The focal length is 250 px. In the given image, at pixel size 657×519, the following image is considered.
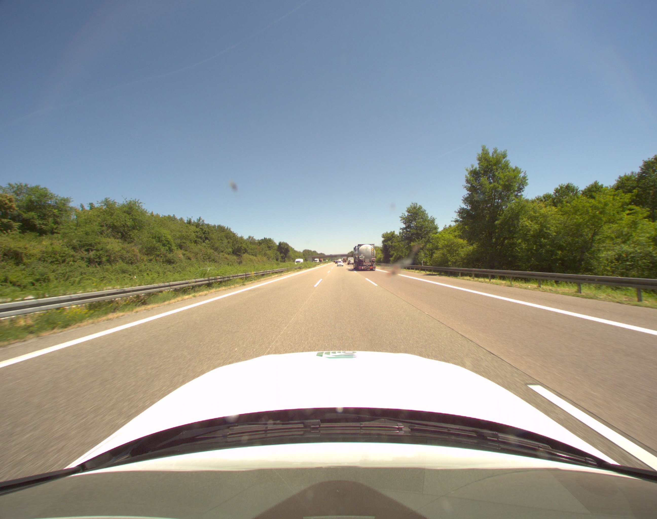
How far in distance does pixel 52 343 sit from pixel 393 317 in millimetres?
7296

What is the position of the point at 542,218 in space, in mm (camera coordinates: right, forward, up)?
(14403, 16947, 2663)

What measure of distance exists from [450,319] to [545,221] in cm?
1623

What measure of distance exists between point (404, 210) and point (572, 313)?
37.2 m

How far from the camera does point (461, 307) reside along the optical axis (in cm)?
753

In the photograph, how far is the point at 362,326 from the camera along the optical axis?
225 inches

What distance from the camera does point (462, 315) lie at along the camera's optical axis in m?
6.58

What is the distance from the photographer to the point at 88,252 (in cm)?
3108

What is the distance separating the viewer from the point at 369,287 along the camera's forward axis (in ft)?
44.9

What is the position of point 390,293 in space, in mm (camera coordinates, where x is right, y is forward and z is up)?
(2595, 11090, -1573)

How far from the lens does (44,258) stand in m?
27.1

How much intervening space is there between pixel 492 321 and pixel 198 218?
7443cm

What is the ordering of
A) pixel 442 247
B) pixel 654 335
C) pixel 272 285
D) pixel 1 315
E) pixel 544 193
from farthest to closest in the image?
pixel 544 193 > pixel 442 247 > pixel 272 285 > pixel 1 315 > pixel 654 335

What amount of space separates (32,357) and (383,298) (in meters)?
8.92

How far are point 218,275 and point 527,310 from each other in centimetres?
1564

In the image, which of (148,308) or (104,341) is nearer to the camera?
(104,341)

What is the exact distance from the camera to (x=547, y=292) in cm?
1021

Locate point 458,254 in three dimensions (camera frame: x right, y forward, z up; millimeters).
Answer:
(14679, 28853, 453)

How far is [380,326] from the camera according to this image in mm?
5604

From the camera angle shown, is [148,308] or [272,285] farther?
[272,285]

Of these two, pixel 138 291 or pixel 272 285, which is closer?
pixel 138 291

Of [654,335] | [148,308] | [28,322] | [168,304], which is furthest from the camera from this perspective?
[168,304]

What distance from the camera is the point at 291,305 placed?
8584 mm
